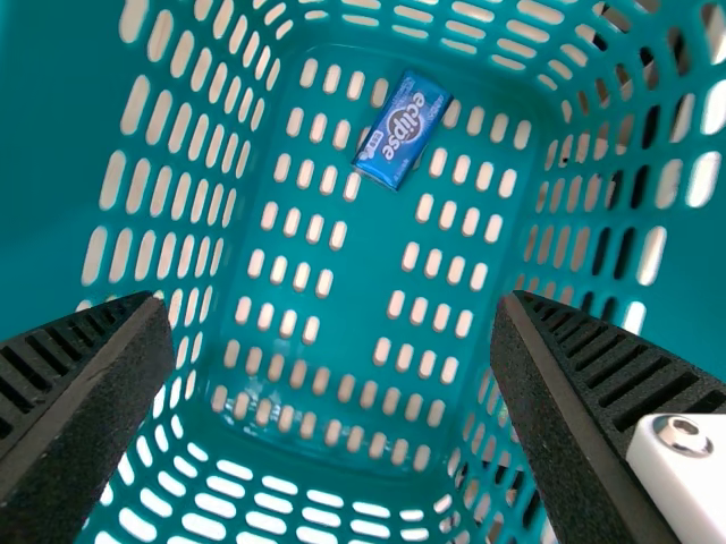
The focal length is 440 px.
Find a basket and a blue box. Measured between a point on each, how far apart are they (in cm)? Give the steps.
Basket: pixel (183, 135), depth ≈ 22.8 cm
Blue box: pixel (414, 108), depth ≈ 30.5 cm
Difference across the image ≈ 13.5 cm
Depth difference = 30.5 - 22.8 = 7.7 cm
Total distance = √(difference across the image² + depth difference²) = √(13.5² + 7.7²) = 15.5 cm
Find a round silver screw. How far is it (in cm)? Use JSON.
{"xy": [676, 431], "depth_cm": 6.2}
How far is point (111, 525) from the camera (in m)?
0.233
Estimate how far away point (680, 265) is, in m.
0.171
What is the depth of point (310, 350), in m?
0.338
